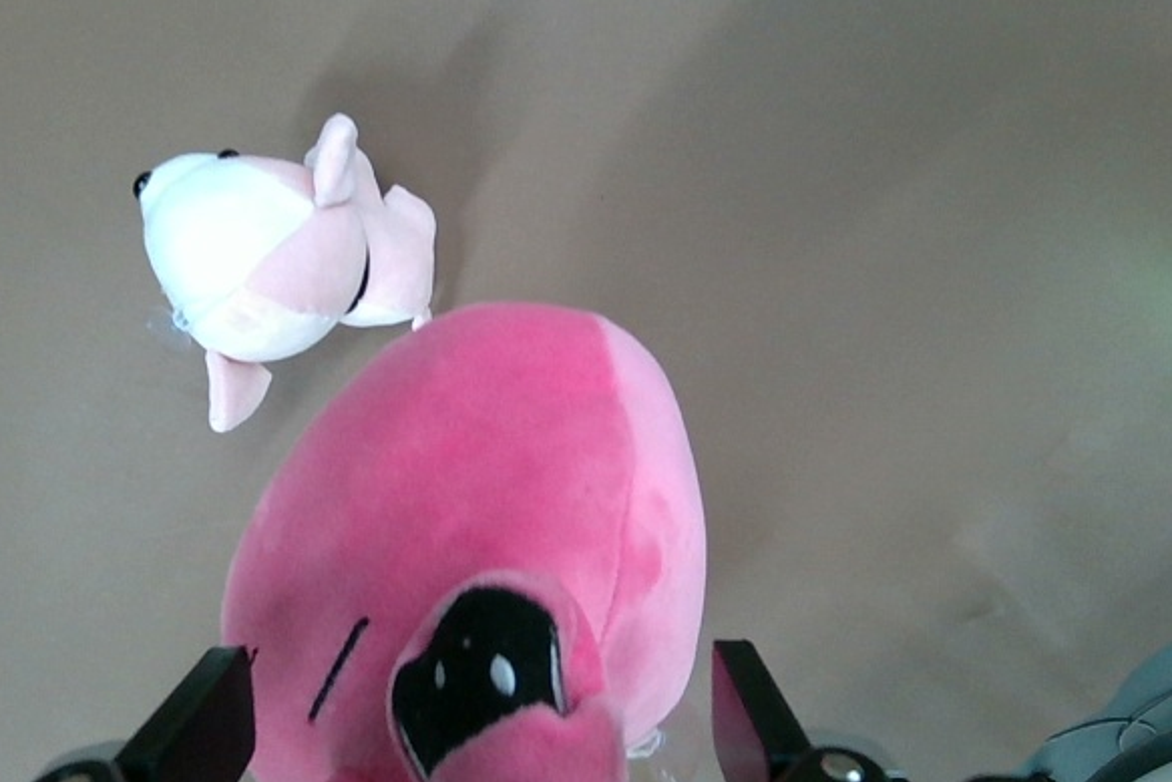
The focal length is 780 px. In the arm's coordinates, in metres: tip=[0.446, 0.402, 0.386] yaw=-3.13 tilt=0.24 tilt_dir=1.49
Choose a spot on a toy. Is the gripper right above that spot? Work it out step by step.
Toy: pixel (463, 594)
Where the gripper would land: (482, 654)
Gap right in the picture ≈ -0.003 m
Gap up in the picture ≈ 0.016 m
Picture right, in the arm's axes = (cos(yaw), sin(yaw)) = (cos(-3.13), sin(-3.13)) = (-1.000, -0.012)
Picture up, in the arm's axes = (-sin(yaw), cos(yaw)) = (0.012, -1.000)
Move = gap right × picture right + gap up × picture up = -0.003 × (-1.000, -0.012) + 0.016 × (0.012, -1.000) = (0.003, -0.016) m
Goal = tip + move = (0.446, 0.402) + (0.003, -0.016) = (0.449, 0.386) m
Length of the move = √(0.003² + (-0.016)²) = 0.016 m
Lined up (within 0.02 m)? 0.016 < 0.02, so yes
